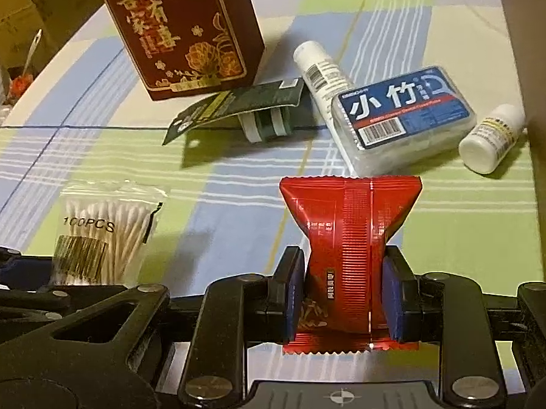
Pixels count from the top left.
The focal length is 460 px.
Compared with the small white pill bottle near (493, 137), which side is the red snack packet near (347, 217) on in the image, left or right? Left
is the small white pill bottle more than 1.7 inches across
(Y/N) N
The red snack packet is the goal: which vertical direction on screen gets the small white pill bottle there? Down
is the red snack packet farther from the camera than the small white pill bottle or closer? one word please Closer
